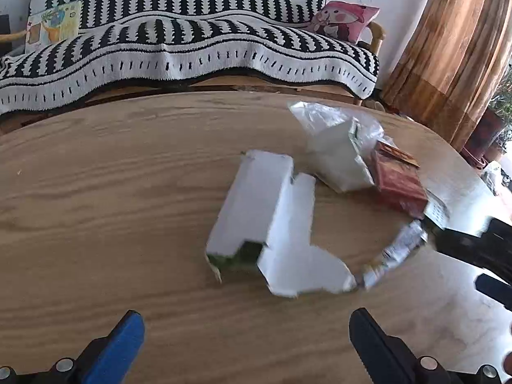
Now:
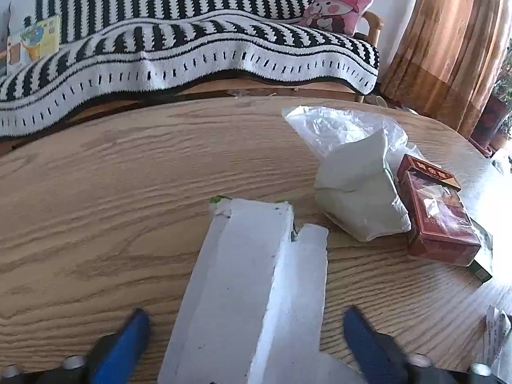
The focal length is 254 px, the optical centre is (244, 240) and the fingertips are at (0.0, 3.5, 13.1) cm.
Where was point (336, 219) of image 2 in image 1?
[320, 175]
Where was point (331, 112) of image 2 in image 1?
[324, 108]
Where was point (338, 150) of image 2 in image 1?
[323, 129]
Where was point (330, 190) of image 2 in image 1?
[316, 153]
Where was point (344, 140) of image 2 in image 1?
[329, 126]
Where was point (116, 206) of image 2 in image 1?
[164, 156]
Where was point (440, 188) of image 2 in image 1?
[401, 164]
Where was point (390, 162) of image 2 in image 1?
[363, 143]
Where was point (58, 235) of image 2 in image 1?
[114, 172]
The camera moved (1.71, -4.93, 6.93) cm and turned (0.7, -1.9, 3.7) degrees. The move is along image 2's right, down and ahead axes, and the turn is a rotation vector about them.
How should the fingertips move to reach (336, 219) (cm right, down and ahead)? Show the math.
Same point in image 1: (320, 175)
Lens distortion: too large to triangulate
Depth ≈ 15.4 cm
Right of the camera ≈ 5.9 cm
Down from the camera ≈ -1.3 cm
Offset = (right, down, depth) - fingertips = (5.9, -1.3, 15.4) - (0.0, 3.5, 13.1) = (5.9, -4.8, 2.3) cm
Is that point where the fingertips would close? no
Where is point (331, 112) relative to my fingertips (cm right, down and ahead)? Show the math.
Same point in image 1: (324, 108)
Lens distortion: too large to triangulate
Depth ≈ 19.7 cm
Right of the camera ≈ 7.9 cm
Down from the camera ≈ -11.4 cm
Offset = (right, down, depth) - fingertips = (7.9, -11.4, 19.7) - (0.0, 3.5, 13.1) = (7.9, -14.9, 6.6) cm
Is that point where the fingertips would close? no
